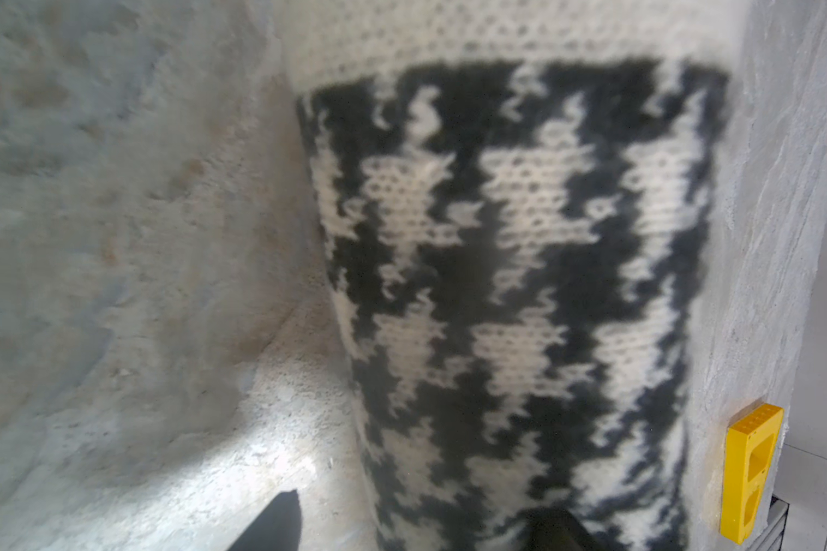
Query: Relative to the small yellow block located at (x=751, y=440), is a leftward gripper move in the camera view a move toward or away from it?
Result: Away from.
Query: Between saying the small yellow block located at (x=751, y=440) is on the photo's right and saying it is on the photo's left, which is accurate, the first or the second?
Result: The first.
